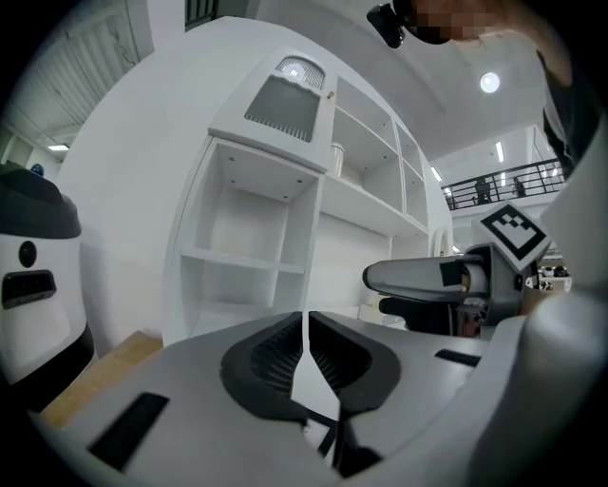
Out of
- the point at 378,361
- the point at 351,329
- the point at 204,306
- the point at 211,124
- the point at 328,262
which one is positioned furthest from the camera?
the point at 328,262

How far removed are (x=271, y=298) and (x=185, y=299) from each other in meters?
0.308

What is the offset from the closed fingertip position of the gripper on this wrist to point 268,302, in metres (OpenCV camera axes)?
(-0.139, 0.171, 0.398)

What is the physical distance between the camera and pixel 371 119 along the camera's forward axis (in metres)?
0.617

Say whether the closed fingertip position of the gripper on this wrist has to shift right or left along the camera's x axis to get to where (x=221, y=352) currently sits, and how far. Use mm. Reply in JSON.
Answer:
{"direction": "left", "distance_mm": 45}

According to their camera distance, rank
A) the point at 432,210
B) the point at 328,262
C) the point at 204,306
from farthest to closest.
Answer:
the point at 432,210
the point at 328,262
the point at 204,306

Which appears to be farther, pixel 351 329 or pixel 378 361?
pixel 351 329

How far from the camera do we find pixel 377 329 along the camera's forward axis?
2.79 inches

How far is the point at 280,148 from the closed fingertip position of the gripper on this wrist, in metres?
0.321

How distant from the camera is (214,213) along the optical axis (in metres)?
0.410

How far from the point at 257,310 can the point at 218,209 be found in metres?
0.382

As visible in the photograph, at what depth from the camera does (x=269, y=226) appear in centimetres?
53.2

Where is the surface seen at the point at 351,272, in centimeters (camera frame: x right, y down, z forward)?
(24.1, 14.6, 68.2)

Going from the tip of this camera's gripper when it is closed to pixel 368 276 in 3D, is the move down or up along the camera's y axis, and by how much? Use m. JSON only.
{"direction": "up", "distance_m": 0.025}

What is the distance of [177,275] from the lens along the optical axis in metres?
0.205

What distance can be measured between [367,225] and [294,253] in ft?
1.553

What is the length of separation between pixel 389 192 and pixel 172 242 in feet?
2.491

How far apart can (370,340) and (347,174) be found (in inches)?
30.53

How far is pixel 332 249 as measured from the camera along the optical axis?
25.37 inches

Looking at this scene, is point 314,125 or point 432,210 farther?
point 432,210

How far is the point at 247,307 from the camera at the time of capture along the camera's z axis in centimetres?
46.1

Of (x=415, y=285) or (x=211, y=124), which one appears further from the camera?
(x=211, y=124)

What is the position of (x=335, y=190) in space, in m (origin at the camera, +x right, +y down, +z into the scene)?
(0.099, -0.159, 0.415)

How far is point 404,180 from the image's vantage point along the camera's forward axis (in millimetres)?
532

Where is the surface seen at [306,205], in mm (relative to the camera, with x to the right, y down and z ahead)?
(8, -101, 379)

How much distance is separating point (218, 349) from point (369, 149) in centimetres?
77.1

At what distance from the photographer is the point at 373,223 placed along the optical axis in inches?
24.59
